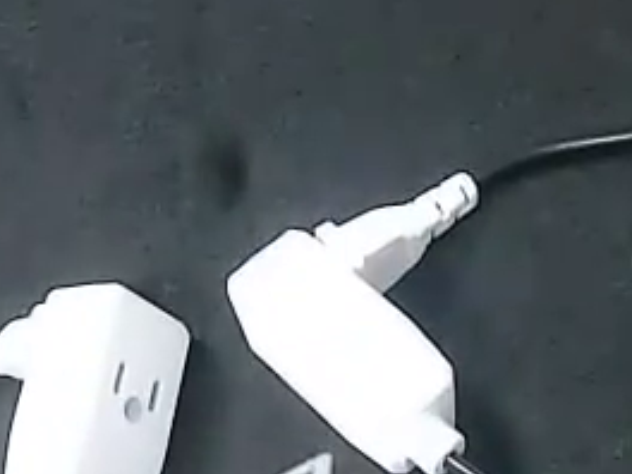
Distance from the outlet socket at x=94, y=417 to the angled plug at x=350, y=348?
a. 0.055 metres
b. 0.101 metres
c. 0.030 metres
a
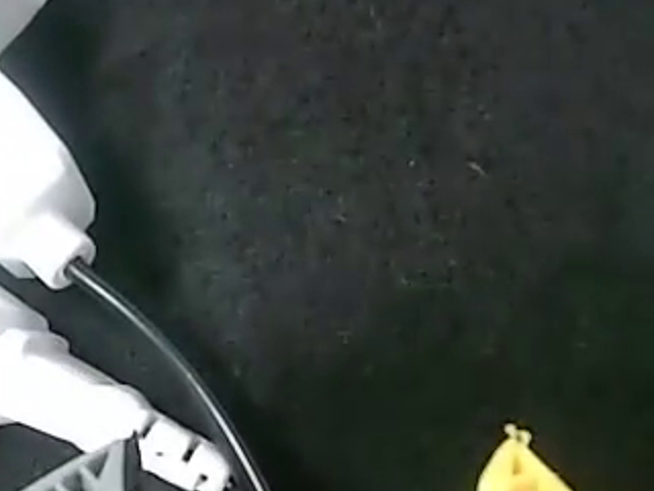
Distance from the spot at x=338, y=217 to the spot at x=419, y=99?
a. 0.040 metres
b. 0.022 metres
b
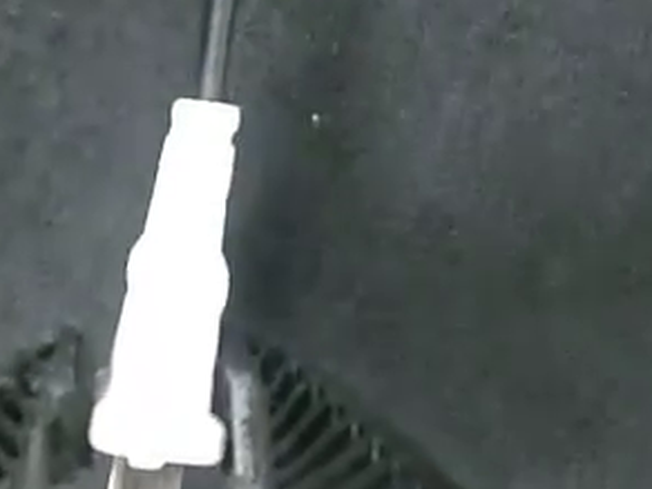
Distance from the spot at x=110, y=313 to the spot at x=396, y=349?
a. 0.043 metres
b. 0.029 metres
a
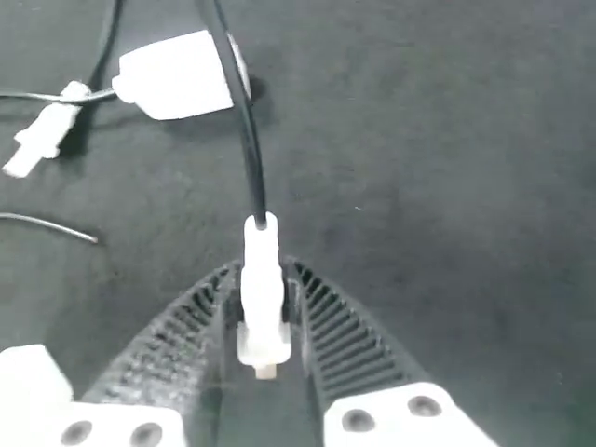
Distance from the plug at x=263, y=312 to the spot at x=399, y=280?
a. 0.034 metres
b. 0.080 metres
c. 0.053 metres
b
